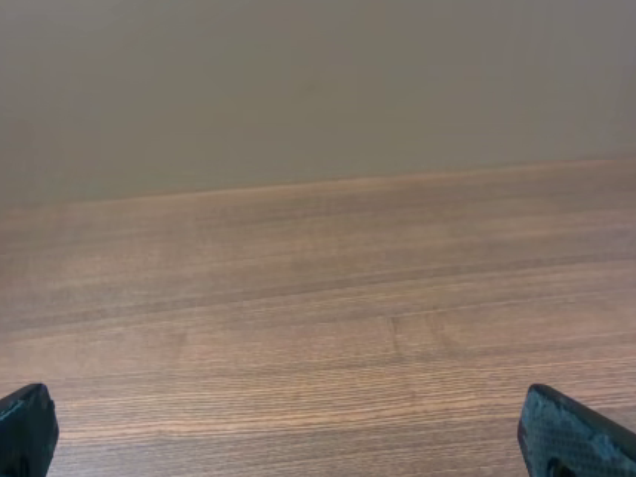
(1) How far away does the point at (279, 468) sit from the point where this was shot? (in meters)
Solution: 0.274 m
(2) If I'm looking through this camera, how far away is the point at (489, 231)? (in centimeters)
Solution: 49.4 cm
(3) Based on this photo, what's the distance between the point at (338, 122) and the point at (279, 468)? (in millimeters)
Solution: 420 mm
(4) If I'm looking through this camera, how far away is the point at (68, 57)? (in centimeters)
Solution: 52.4 cm
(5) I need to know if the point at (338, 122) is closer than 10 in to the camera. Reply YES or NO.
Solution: NO
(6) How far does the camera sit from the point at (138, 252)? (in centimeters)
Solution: 49.5 cm
